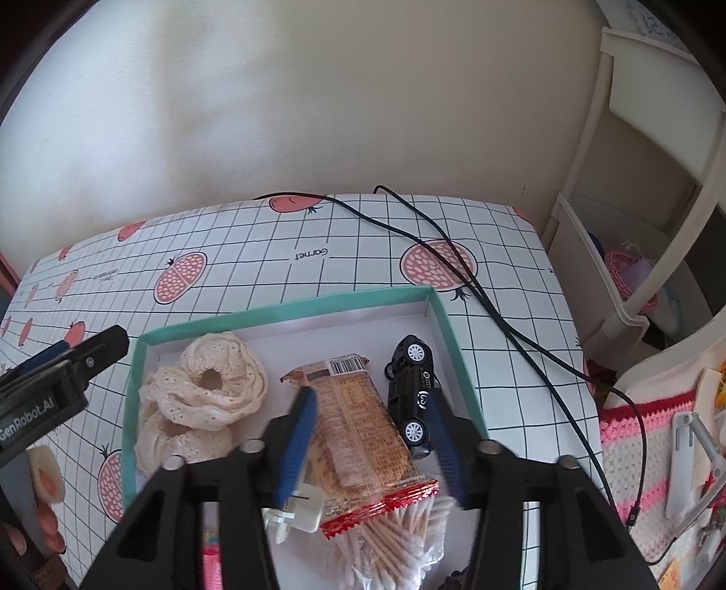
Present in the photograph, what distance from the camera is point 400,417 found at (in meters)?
0.135

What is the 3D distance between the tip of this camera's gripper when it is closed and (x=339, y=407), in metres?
0.019

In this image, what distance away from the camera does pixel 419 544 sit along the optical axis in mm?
100

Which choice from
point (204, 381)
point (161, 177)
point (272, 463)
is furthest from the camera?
point (161, 177)

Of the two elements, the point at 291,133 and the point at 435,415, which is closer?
the point at 435,415

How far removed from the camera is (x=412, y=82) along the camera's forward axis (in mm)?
227

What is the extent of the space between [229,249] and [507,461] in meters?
0.279

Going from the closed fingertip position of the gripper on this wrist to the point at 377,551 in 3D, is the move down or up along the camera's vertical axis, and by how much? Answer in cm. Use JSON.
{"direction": "down", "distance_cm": 7.3}

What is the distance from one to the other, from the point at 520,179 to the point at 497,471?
0.374 meters

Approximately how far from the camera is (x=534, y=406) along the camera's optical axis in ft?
0.536

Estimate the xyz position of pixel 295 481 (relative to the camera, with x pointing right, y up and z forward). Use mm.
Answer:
(-24, -51, 75)

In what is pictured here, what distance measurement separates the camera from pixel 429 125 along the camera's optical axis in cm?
27.0

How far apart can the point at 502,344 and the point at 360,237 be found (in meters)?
0.155

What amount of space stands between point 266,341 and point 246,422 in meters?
0.059

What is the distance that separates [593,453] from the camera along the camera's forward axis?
0.135m

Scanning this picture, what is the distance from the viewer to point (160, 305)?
0.214 m

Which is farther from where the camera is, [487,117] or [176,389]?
[487,117]

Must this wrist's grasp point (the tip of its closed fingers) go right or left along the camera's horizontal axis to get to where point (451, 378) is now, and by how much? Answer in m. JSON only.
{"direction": "right", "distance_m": 0.047}

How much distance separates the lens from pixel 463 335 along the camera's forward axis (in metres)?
0.195

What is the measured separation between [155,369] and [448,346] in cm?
22.1

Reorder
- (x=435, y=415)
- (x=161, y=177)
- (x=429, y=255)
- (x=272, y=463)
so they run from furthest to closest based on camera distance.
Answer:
(x=161, y=177), (x=429, y=255), (x=435, y=415), (x=272, y=463)

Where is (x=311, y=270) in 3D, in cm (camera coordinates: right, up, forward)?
(-5.0, 4.0, 23.1)

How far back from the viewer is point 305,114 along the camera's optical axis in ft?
0.862

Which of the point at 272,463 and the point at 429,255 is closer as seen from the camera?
the point at 272,463

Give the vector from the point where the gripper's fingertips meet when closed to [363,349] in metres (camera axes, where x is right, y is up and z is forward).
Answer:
(-0.006, 0.016, 0.056)

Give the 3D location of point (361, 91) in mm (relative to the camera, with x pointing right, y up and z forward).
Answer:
(-10, 256, 240)

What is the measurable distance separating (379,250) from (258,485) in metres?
0.211
